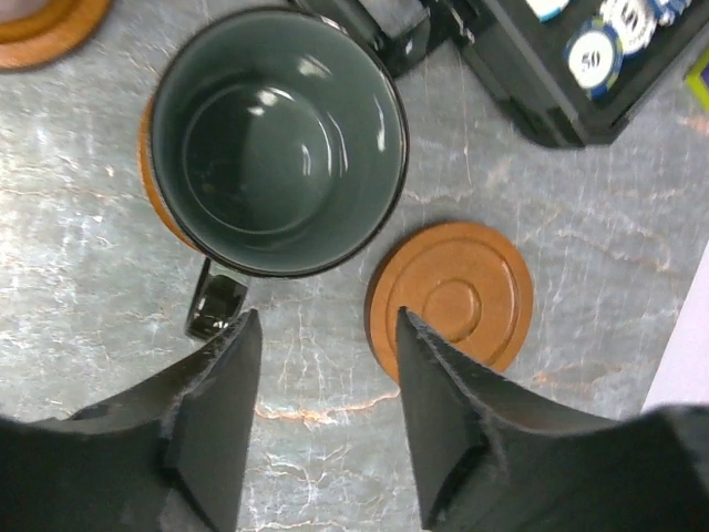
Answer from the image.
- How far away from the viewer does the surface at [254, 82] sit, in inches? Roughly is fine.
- The estimated depth of the surface at [254, 82] from the camera is 9 in.
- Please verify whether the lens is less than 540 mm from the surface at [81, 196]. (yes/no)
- Yes
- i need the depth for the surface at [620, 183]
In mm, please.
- The distance between the lens and the surface at [620, 183] is 329 mm.
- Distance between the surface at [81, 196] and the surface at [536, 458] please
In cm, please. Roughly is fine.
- Measured point to point, the surface at [81, 196] and the surface at [536, 458] are 24 cm apart.
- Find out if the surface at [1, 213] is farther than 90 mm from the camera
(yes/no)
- Yes
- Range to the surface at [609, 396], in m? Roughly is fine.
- The surface at [609, 396] lies at roughly 0.36 m from the camera.
